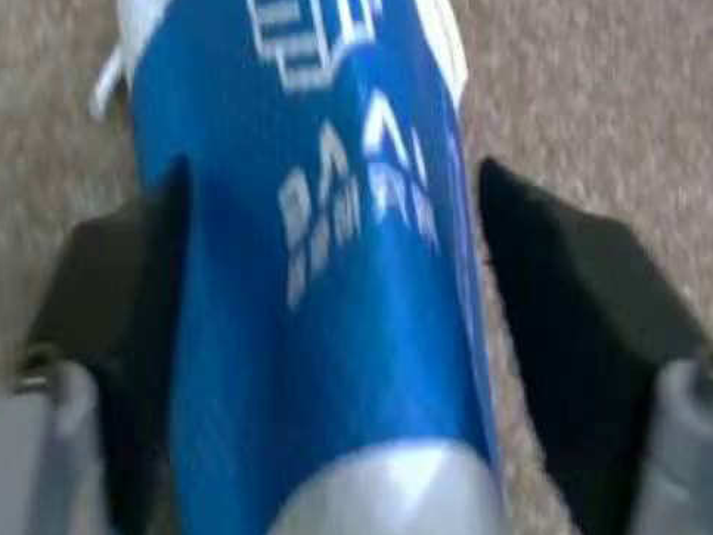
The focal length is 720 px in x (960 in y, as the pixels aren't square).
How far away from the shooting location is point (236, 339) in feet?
0.405

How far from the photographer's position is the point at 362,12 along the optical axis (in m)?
0.120

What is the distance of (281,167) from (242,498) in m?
0.042

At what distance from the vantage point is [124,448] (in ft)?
0.273

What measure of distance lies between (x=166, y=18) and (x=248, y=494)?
0.245 feet

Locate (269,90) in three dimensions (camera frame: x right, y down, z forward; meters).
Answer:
(-0.016, -0.023, 0.124)

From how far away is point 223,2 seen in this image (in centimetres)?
13.1

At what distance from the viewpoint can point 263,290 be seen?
12.2 centimetres

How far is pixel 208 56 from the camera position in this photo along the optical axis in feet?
0.437

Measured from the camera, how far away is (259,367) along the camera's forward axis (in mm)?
121

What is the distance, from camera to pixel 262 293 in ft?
0.402

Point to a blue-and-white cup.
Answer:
[306, 179]

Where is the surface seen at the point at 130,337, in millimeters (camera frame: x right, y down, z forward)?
(-28, 6, 85)
